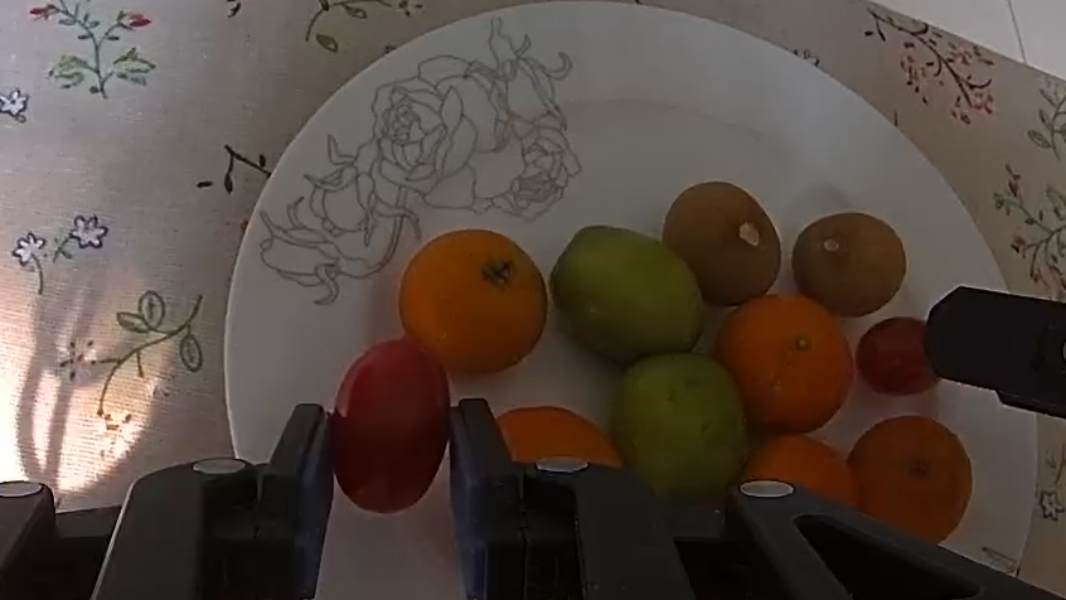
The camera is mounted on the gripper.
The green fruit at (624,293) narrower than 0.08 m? Yes
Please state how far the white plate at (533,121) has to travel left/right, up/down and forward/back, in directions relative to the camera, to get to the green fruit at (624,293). Right: 0.013 m, down: 0.040 m, back: 0.045 m
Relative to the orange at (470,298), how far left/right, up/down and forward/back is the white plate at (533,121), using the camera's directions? Right: 0.020 m, up: 0.040 m, forward: 0.052 m
